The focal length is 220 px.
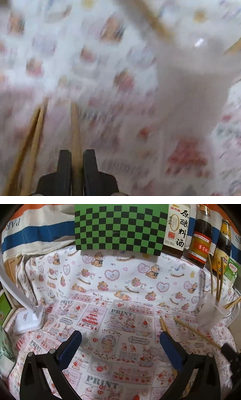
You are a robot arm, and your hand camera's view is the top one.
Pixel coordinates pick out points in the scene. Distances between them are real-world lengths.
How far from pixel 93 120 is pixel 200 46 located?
157mm

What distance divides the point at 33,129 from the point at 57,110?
0.148 feet

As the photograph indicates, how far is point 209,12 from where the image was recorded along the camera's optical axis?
0.746ft

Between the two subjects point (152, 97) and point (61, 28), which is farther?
point (152, 97)

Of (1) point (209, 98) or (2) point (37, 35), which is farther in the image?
(2) point (37, 35)

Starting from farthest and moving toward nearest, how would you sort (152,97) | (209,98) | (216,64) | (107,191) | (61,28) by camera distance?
(152,97) > (61,28) > (209,98) > (216,64) > (107,191)

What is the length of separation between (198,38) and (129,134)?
0.455ft

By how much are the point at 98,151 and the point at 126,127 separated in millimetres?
46

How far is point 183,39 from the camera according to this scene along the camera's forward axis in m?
0.252

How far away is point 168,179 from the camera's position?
191mm

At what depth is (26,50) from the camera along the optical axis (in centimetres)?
28.8

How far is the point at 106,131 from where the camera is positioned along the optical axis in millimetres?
241

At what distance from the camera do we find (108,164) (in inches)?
8.10

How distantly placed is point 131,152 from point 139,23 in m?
0.146

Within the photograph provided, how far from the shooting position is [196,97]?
0.197 m

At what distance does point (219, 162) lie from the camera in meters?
0.204

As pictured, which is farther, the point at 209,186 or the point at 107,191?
the point at 209,186

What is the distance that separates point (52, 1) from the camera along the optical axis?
0.241 m

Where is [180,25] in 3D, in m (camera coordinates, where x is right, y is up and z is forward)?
(0.073, 0.084, 0.244)

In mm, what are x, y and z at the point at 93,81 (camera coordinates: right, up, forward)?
(-37, 24, 308)

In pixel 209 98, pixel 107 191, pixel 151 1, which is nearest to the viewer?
pixel 107 191

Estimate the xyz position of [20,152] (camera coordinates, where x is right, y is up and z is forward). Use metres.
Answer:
(-0.102, -0.057, 0.206)

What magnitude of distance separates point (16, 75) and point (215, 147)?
0.976ft
